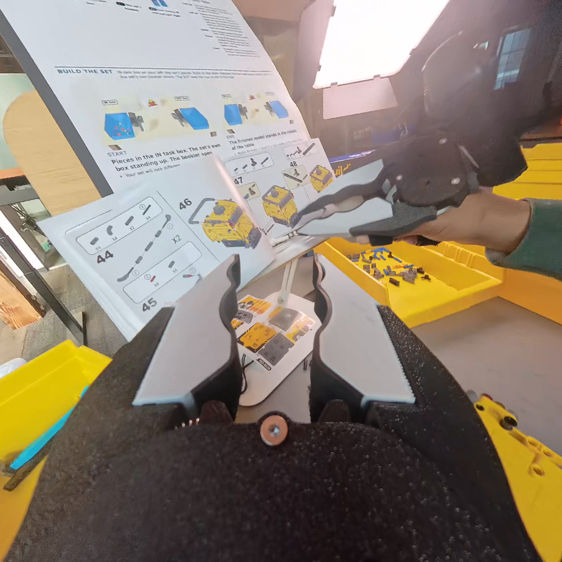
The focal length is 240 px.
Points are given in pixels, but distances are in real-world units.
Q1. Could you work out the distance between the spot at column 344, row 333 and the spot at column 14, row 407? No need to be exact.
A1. around 41 centimeters

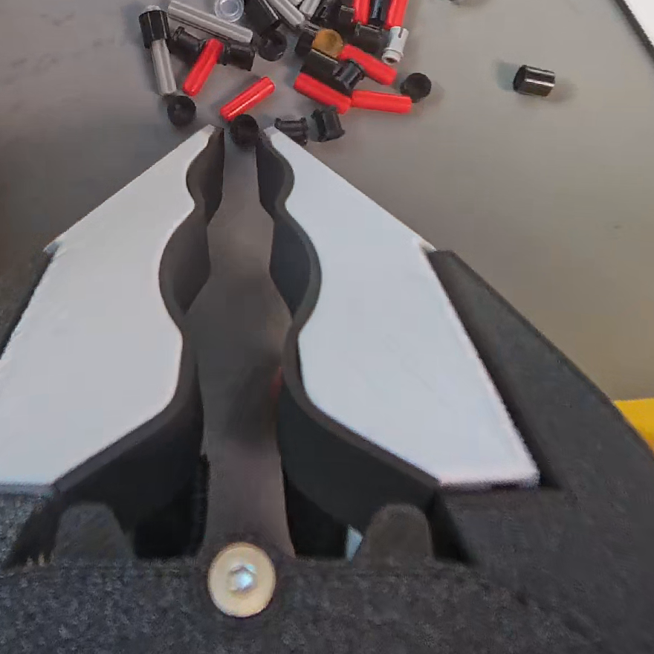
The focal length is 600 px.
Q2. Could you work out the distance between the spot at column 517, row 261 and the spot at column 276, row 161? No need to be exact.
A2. around 8 centimeters

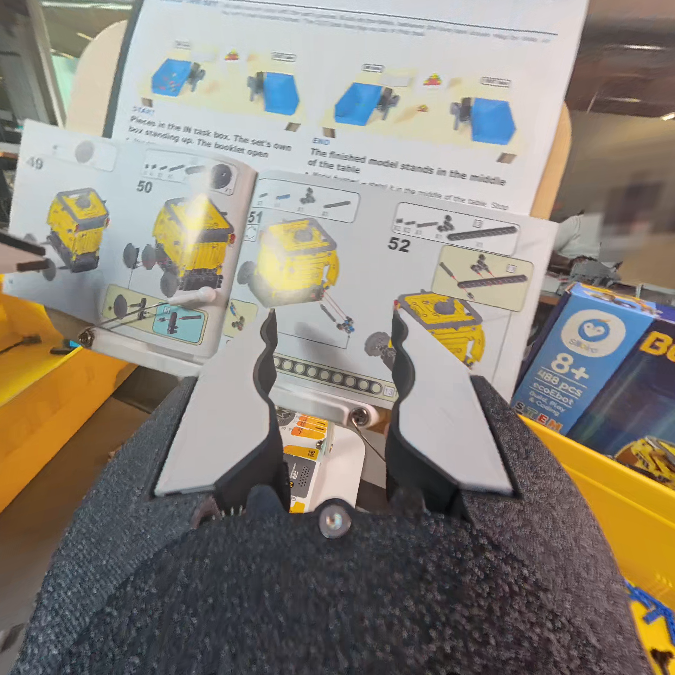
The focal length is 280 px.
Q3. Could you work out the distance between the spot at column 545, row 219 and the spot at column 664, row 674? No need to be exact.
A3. around 33 centimeters

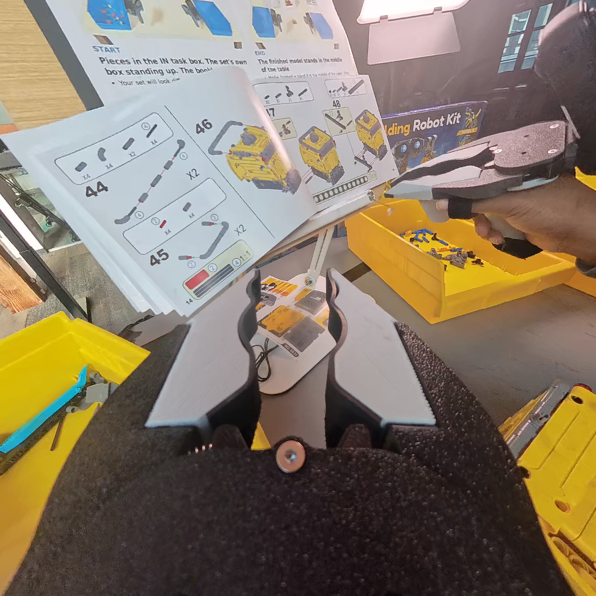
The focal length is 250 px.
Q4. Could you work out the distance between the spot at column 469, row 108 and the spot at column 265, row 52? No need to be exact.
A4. around 47 centimeters

